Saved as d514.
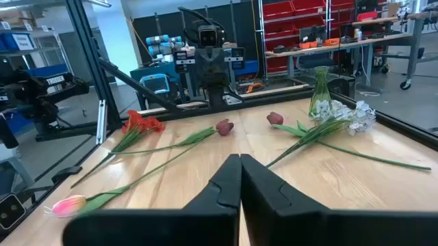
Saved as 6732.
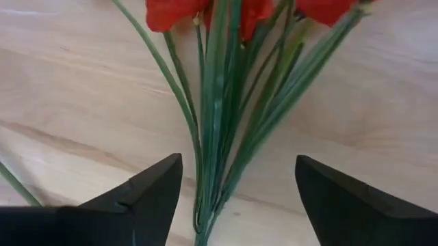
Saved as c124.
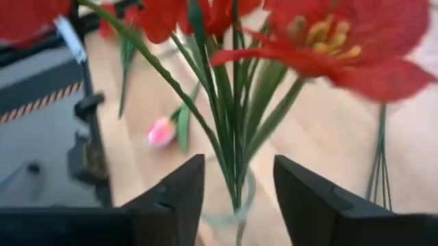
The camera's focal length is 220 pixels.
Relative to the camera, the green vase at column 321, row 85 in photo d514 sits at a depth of 56.7 cm.
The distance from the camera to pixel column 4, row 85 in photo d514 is 64.4 cm.
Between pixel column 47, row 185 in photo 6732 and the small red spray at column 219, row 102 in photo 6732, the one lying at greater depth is pixel column 47, row 185 in photo 6732.
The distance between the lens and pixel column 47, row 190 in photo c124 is 33.2 cm.
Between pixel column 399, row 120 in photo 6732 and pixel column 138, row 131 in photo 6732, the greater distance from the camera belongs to pixel column 138, row 131 in photo 6732.
